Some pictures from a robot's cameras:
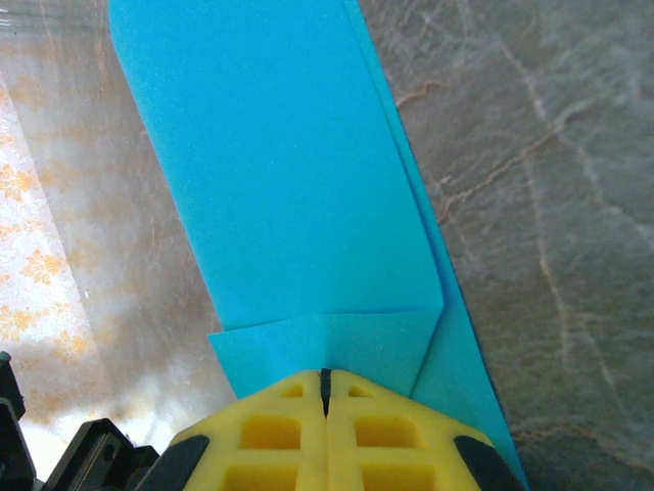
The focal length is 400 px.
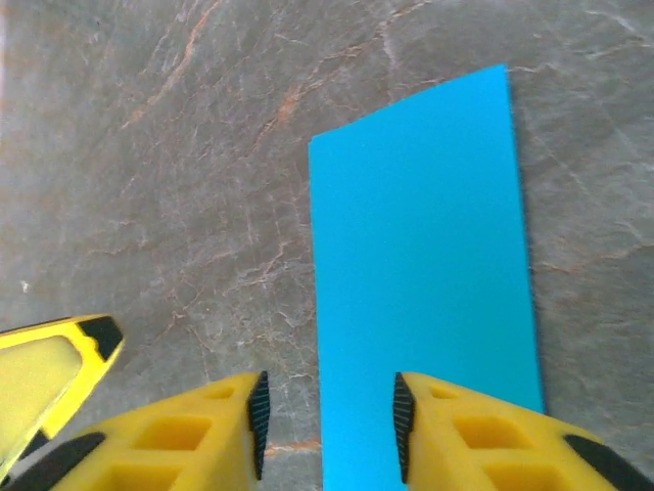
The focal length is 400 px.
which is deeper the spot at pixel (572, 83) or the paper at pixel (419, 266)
The paper at pixel (419, 266)
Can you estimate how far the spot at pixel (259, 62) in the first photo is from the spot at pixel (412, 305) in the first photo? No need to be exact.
6 cm
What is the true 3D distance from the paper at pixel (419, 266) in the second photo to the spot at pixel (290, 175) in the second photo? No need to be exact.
8 cm
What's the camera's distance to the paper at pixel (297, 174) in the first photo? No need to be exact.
8 cm
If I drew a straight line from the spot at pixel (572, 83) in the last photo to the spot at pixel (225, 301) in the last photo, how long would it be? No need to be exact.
19 cm
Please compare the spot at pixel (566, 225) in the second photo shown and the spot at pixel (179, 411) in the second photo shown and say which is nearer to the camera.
The spot at pixel (179, 411) in the second photo shown
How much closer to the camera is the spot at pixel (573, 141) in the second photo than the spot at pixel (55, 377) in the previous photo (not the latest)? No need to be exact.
51 cm
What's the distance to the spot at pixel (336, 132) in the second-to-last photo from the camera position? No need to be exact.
7 cm
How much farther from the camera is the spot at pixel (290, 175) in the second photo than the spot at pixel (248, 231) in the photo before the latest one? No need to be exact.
10 cm
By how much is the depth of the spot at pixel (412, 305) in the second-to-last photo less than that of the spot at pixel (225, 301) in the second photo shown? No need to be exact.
16 cm
